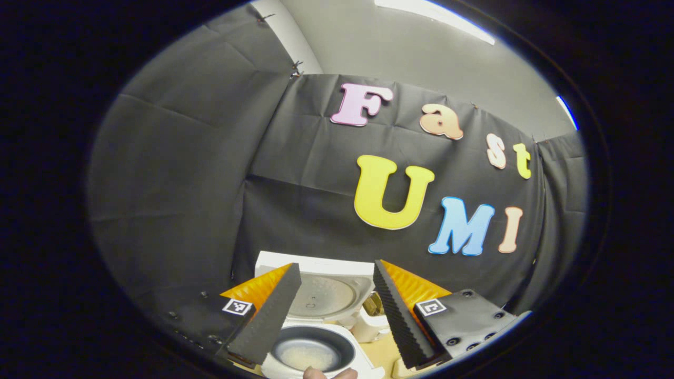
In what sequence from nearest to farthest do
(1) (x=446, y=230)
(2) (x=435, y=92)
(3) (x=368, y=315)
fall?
1. (3) (x=368, y=315)
2. (1) (x=446, y=230)
3. (2) (x=435, y=92)

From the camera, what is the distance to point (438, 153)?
708 mm

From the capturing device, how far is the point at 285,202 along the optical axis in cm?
79.4

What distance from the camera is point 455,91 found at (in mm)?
1521

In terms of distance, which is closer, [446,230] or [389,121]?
[446,230]

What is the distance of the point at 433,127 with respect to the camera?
72.7cm

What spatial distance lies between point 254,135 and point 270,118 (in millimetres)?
193

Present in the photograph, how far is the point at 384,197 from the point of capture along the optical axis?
74.6 centimetres

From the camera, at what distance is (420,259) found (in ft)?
2.21

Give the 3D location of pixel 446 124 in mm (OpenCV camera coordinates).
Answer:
(597, -414, 706)

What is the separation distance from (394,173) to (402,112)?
41.1 cm

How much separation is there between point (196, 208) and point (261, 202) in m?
0.34

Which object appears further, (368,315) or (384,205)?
(384,205)

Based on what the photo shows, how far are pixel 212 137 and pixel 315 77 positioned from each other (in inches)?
34.92

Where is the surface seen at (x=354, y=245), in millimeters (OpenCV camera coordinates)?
(78, 281, 735)

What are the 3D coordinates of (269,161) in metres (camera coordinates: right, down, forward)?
(-0.357, -0.179, 0.821)

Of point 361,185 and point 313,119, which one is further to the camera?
point 313,119

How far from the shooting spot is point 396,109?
79.0cm

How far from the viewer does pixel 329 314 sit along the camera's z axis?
0.32 m

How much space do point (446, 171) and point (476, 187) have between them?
20.0 cm

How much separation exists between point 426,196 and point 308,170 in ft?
1.93

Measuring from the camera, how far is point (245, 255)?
755 millimetres

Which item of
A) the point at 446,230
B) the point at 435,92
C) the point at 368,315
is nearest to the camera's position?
the point at 368,315
